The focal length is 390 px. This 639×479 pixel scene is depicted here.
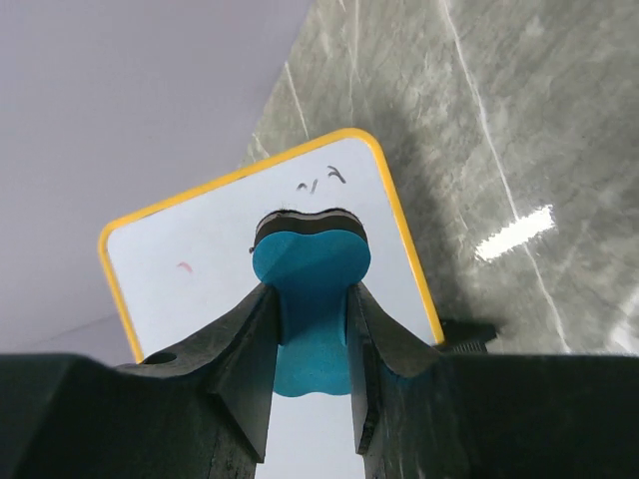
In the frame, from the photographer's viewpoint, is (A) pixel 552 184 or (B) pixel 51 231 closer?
(A) pixel 552 184

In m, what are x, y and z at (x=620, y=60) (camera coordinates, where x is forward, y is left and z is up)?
(0.150, -0.113, 0.068)

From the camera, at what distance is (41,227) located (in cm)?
38.3

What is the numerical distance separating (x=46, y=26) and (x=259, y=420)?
23.8cm

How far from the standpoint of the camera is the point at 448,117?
21.5 cm

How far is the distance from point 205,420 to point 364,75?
0.787 feet

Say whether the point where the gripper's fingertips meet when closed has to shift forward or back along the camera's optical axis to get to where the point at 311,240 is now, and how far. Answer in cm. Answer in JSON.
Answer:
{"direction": "back", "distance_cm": 2.7}

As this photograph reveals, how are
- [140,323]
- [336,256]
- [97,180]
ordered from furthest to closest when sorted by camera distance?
[97,180] → [140,323] → [336,256]

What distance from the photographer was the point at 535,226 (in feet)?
0.634

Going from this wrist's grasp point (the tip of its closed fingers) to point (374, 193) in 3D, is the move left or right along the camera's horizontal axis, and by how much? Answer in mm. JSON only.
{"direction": "right", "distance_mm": 34}

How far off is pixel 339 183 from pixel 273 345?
0.131 m

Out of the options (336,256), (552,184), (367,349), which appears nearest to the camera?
(367,349)

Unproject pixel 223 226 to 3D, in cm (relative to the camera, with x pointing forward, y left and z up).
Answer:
(25.6, 6.8, 0.7)

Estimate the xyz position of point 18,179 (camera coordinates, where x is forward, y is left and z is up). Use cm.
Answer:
(30.8, 24.5, 4.6)

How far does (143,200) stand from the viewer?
425 millimetres

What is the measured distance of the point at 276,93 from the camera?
0.340 m

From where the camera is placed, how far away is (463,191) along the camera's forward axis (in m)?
0.220

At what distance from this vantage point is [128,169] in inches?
14.24

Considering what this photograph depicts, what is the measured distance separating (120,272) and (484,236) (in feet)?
0.794

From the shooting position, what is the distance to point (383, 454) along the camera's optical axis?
65 mm

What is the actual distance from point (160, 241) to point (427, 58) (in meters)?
0.204

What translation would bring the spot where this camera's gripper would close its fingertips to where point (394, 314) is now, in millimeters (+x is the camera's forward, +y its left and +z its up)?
(89, -46, -29)

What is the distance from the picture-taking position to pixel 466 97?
203 mm

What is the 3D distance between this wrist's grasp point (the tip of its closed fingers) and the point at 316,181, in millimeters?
105

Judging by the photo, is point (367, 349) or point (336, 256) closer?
point (367, 349)

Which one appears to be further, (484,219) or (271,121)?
(271,121)

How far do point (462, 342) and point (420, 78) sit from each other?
15.1 centimetres
